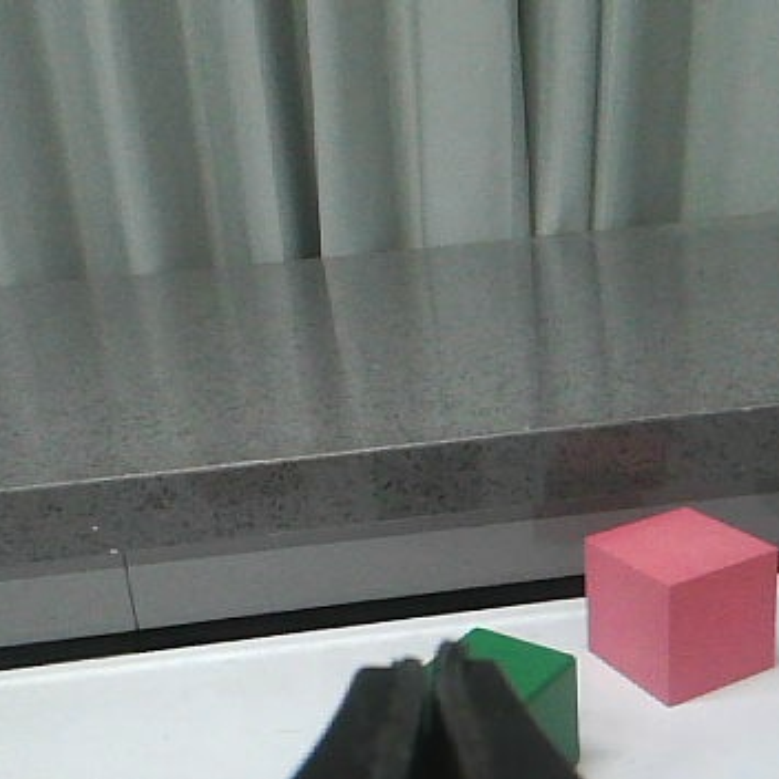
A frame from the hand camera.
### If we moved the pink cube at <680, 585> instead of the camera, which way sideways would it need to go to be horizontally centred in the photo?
left

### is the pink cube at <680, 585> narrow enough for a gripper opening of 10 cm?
yes

